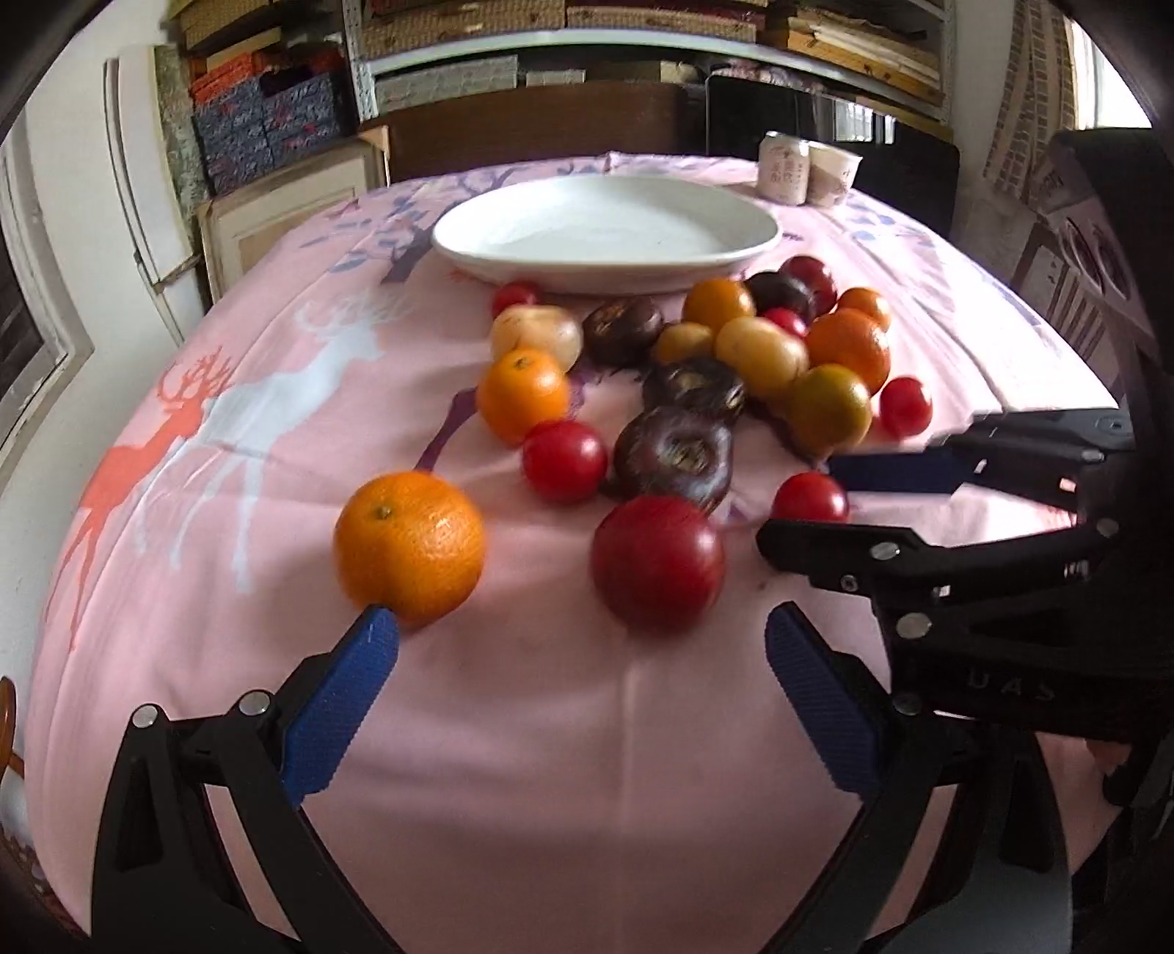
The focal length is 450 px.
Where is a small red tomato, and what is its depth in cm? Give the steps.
Position in the image: (564, 455)
Opposite edges: (522, 461), (607, 461)
Span in pixels = 607 - 522 = 85 px
Real span ≈ 2.8 cm
Distance from the camera = focal length × real span / span in pixels = 450 × 2.8 / 85 = 14.8 cm
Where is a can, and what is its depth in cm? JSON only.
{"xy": [784, 157], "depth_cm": 38.7}
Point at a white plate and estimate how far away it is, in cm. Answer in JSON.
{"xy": [569, 233], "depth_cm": 32.4}
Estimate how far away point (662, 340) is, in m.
0.196
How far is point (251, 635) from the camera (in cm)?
12.2
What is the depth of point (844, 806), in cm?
8.4
